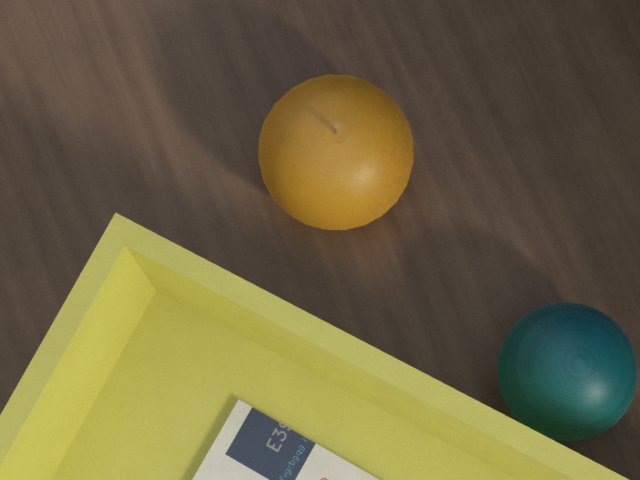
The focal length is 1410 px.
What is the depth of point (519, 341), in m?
0.66
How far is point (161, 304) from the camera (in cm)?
71.6
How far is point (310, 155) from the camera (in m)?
0.66
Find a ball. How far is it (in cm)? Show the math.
Position in the image: (567, 371)
Edges: (506, 337), (629, 404)
Apparent size = √((629 - 506)² + (404 - 337)²) = 140 px
Real size ≈ 6.5 cm
Distance from the camera = focal length × real size / apparent size = 1410 × 6.5 / 140 = 65.5 cm
